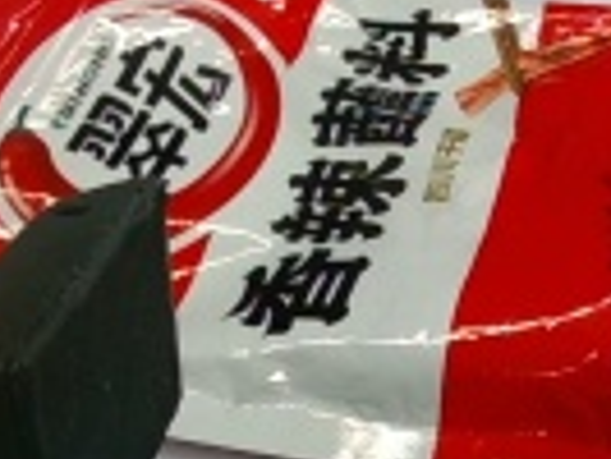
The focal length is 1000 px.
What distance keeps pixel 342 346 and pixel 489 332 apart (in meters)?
0.027

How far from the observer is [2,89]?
24.2 centimetres

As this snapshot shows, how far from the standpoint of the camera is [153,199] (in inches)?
4.33

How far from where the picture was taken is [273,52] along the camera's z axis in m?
0.254

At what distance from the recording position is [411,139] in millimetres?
226

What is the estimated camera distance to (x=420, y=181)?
216 millimetres

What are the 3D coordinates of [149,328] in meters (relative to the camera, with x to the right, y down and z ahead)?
(-0.016, 0.010, 0.104)

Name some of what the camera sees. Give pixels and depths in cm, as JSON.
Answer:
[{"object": "red snack packet", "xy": [369, 199], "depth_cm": 21.6}]

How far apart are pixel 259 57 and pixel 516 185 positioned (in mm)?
80

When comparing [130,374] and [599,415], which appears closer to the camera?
[130,374]

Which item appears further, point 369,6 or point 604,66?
point 369,6

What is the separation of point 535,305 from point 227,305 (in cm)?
6.2

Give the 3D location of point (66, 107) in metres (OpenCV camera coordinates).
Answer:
(-0.054, -0.028, 0.240)

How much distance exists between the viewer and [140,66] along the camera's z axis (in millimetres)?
250

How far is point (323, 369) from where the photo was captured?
184 mm

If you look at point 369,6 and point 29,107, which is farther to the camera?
point 369,6

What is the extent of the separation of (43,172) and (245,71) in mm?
55

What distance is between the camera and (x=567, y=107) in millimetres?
222
